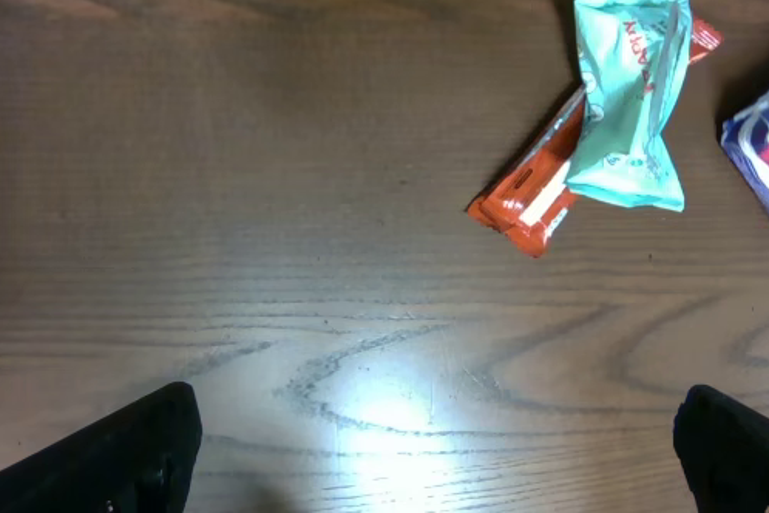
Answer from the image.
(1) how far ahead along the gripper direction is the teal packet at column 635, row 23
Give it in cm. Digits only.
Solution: 21.1
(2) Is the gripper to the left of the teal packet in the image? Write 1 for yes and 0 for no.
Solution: 1
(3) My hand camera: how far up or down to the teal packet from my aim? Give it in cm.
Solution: up: 5.7
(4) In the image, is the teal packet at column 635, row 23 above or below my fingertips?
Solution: above
